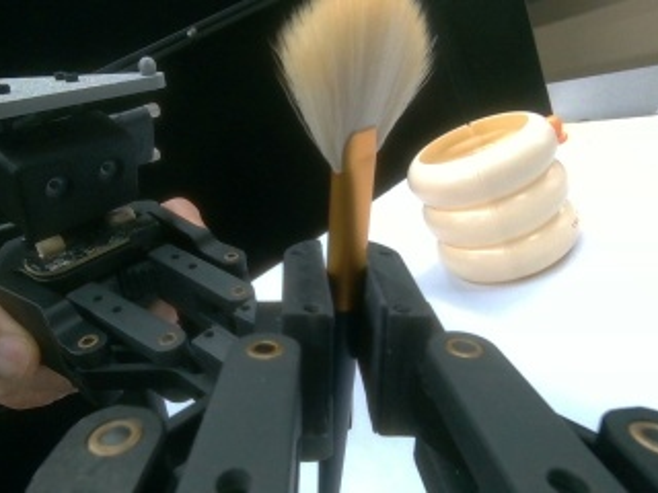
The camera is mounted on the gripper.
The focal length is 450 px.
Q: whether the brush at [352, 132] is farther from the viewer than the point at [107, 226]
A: no
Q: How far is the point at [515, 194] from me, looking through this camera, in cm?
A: 30.3 cm
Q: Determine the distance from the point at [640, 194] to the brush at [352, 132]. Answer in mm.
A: 362 mm
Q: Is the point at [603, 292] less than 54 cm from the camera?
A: yes
